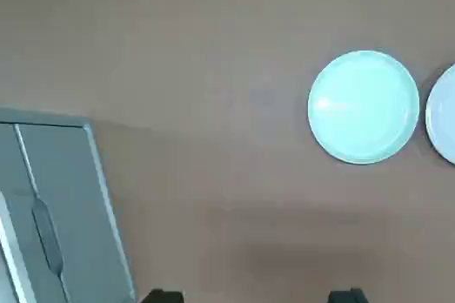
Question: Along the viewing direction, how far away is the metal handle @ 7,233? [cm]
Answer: 36.0 cm.

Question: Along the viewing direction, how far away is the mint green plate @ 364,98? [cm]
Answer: 57.2 cm.

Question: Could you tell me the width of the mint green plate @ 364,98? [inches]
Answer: roughly 7.3 in

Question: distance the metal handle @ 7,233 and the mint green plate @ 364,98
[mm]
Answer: About 528 mm.

